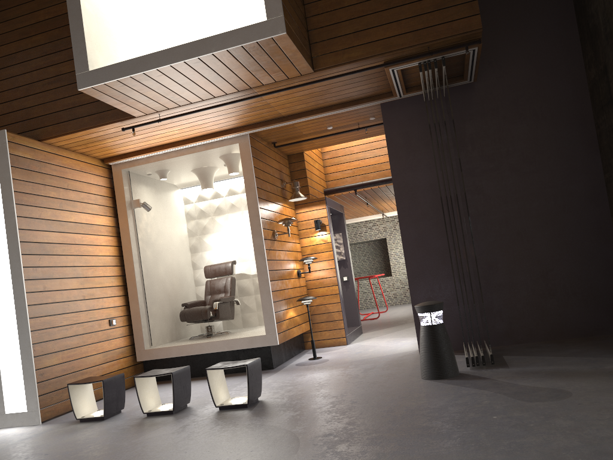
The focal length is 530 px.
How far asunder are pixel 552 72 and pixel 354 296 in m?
4.82

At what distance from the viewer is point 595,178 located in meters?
5.81

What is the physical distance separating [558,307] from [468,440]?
344 cm

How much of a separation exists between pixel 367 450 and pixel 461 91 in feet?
15.0

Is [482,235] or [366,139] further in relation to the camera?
[366,139]

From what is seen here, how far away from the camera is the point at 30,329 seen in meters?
5.48

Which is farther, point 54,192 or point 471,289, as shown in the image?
point 54,192

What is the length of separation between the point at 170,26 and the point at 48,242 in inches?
117

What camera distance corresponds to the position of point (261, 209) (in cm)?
679

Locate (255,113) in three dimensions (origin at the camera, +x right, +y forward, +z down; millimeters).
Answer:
(-594, 6158, -1660)

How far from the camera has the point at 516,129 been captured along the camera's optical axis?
6030mm

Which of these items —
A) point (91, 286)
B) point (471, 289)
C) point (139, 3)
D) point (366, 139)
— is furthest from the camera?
point (366, 139)

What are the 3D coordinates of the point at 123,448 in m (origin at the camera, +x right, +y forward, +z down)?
(-1.38, 4.00, 1.45)

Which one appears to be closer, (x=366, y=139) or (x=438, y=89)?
(x=438, y=89)

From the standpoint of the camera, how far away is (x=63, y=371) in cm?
583

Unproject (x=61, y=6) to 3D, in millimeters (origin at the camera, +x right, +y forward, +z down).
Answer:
(-2753, 5970, -2816)

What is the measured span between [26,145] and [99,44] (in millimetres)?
1603

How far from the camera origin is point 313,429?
148 inches

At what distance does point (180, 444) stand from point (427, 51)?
4.12 meters

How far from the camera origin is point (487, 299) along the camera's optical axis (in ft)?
20.0

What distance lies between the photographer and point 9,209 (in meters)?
5.53

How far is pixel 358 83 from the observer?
5687mm

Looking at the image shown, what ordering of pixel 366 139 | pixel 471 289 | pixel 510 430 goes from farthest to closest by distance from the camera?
pixel 366 139, pixel 471 289, pixel 510 430
